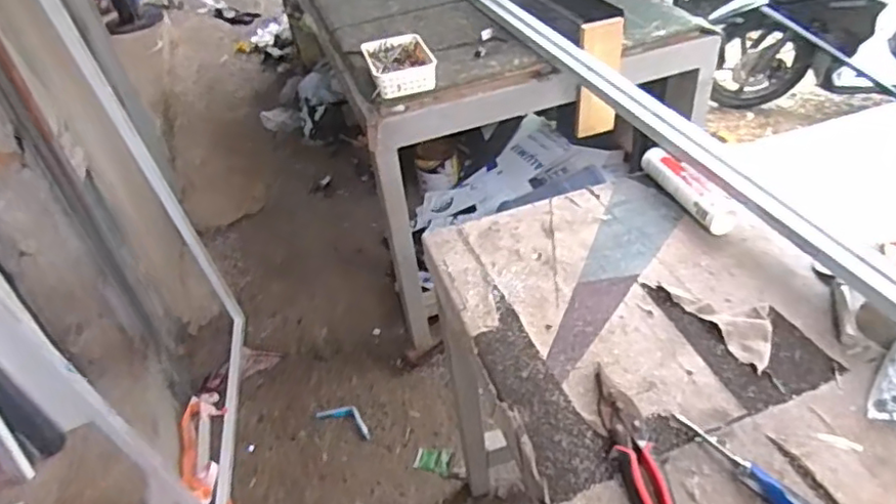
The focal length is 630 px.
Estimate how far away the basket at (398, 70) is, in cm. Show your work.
Edges: (370, 73), (437, 60)
Physical size: about 15.8 cm
Apparent size = sqrt((437 - 370)^2 + (73 - 60)^2) = 68 px
Depth = focal length * physical size / apparent size = 630 * 15.8 / 68 = 146.4 cm
